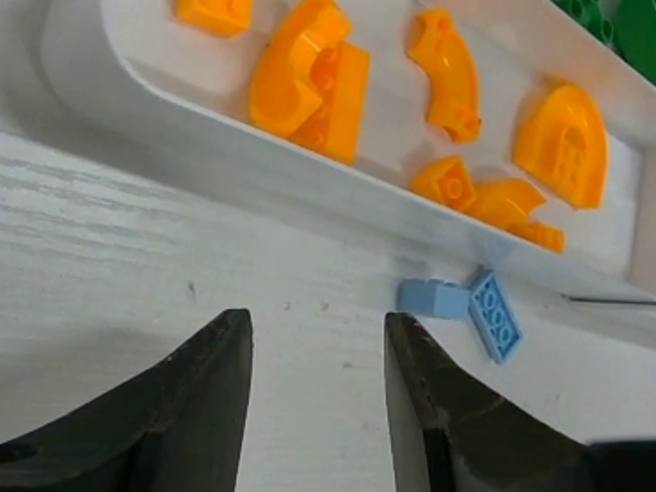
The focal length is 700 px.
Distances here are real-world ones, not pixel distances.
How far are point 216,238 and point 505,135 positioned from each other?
12.4 centimetres

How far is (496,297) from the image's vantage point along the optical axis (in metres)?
0.250

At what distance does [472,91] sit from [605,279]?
0.078 meters

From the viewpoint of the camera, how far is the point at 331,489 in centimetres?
20.6

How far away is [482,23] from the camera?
235 mm

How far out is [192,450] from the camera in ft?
0.310

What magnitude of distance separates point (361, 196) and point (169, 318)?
58 millimetres

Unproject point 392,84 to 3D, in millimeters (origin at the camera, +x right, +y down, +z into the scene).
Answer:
(20, -51, 217)

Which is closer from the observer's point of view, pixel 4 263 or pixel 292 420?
pixel 4 263

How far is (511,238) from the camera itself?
198 mm

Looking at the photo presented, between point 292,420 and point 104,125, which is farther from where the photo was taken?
point 292,420

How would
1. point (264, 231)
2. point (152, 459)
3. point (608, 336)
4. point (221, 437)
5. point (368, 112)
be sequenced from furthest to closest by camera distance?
point (608, 336) → point (368, 112) → point (264, 231) → point (221, 437) → point (152, 459)

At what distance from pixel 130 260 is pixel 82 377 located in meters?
0.029

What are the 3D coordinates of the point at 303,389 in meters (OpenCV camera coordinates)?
(-0.007, 0.041, 0.199)

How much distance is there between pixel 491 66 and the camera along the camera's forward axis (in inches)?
9.72

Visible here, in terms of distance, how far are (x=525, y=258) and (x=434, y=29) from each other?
0.257 feet

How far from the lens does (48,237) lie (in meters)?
0.155

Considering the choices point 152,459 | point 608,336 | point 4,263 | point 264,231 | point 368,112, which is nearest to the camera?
point 152,459

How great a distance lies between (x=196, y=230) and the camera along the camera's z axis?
178mm

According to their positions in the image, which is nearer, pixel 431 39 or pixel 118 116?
pixel 118 116

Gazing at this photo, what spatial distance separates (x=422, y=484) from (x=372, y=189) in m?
0.095

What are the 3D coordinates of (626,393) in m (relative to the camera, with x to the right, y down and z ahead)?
(0.139, 0.068, 0.316)

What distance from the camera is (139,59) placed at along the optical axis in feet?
0.546
